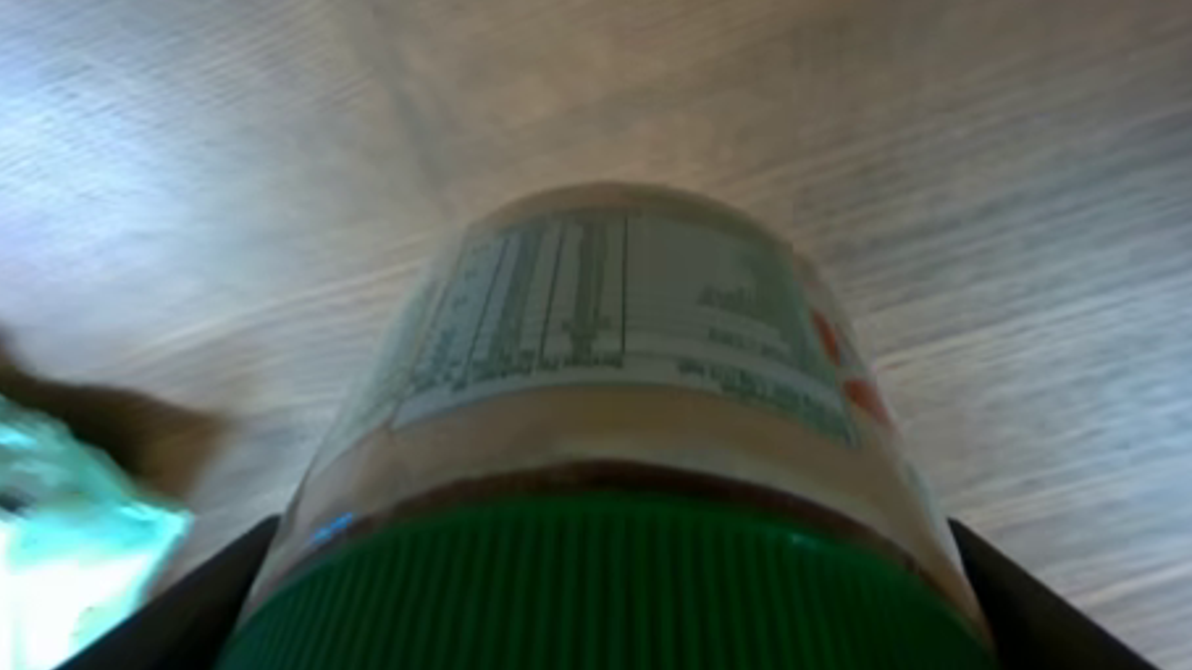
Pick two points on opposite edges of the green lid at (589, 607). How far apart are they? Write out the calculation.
True size ≈ 5.3 cm
Edges: (260, 608), (946, 606)
Size in pixels = √((946 − 260)² + (608 − 606)²) = 686 px
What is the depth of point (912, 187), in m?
0.19
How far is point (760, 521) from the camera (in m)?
0.06
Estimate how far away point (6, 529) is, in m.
0.19
